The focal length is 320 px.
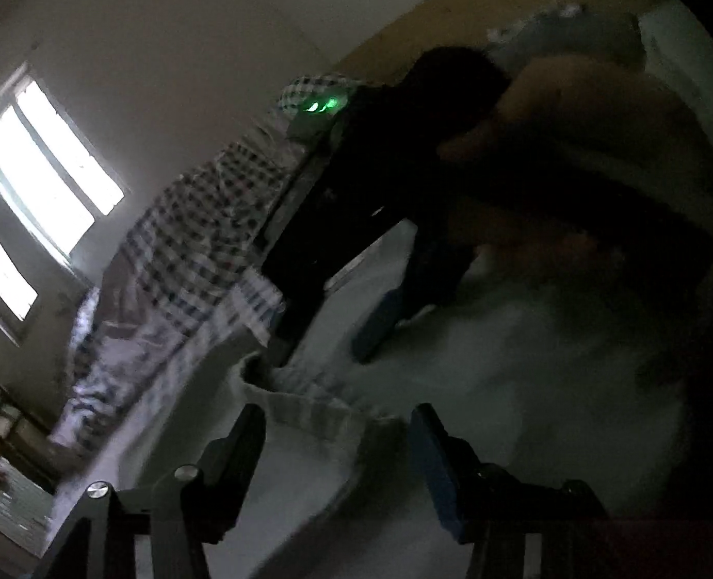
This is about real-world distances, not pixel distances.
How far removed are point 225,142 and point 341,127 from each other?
1.34 m

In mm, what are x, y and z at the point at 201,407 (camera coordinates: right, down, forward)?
(-141, 104, 253)

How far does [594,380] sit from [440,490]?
93 mm

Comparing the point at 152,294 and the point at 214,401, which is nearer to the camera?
the point at 214,401

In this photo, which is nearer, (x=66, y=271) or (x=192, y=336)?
(x=192, y=336)

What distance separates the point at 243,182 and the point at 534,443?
98.3cm

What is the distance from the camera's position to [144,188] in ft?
3.60

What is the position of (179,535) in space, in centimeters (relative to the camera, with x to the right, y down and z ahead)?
(-3.8, 5.2, 4.6)

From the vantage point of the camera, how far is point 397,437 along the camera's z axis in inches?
6.21

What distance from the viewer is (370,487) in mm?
145

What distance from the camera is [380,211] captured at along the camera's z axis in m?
0.14

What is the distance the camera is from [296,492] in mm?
160

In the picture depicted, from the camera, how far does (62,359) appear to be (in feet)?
2.62

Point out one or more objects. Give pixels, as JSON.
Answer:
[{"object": "bright window", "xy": [26, 177]}]

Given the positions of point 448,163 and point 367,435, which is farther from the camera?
point 367,435

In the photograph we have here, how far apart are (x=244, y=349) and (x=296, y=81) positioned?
932 millimetres

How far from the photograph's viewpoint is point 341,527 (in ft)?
0.44

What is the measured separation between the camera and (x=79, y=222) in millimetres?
1053
